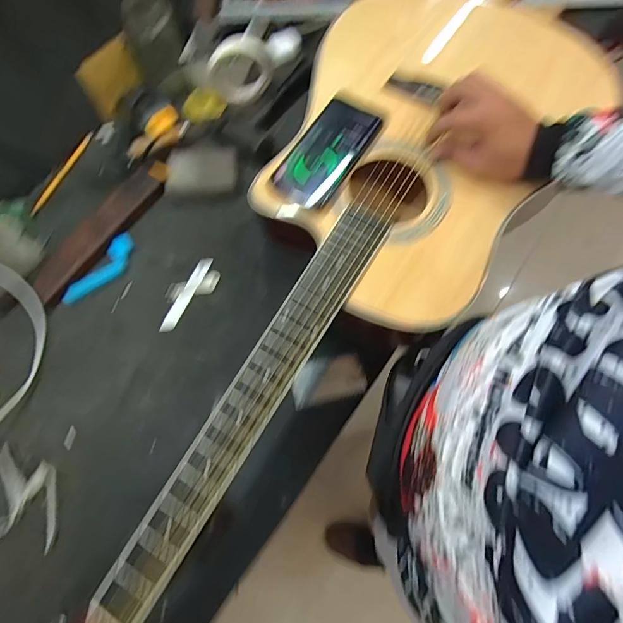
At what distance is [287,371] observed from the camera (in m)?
0.40

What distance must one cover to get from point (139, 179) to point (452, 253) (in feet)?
1.57

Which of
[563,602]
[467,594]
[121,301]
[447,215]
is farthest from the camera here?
[121,301]

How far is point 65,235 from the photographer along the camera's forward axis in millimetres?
578

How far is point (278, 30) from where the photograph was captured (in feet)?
2.26

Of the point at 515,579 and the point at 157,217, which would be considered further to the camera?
the point at 157,217

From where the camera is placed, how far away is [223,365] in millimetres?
525

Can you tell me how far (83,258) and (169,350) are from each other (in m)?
0.19

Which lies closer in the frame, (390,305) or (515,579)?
(515,579)

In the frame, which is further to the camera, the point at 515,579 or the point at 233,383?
the point at 233,383

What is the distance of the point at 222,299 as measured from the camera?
55.5 centimetres

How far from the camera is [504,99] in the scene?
0.42 m

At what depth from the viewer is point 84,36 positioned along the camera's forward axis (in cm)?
66.5

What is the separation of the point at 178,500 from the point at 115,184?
18.75 inches

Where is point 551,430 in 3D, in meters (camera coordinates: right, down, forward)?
(0.119, 0.059, 0.196)

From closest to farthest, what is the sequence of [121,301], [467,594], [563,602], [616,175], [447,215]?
1. [563,602]
2. [467,594]
3. [616,175]
4. [447,215]
5. [121,301]

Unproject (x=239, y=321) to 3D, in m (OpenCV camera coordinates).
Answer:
(-0.100, 0.013, 0.548)

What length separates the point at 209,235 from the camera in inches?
22.68

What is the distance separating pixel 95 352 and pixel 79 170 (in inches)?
12.22

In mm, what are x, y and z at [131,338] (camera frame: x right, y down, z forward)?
(-238, 36, 528)

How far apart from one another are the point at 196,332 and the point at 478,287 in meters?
0.36

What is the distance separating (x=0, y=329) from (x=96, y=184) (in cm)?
24.9

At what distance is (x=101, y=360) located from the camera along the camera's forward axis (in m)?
0.52
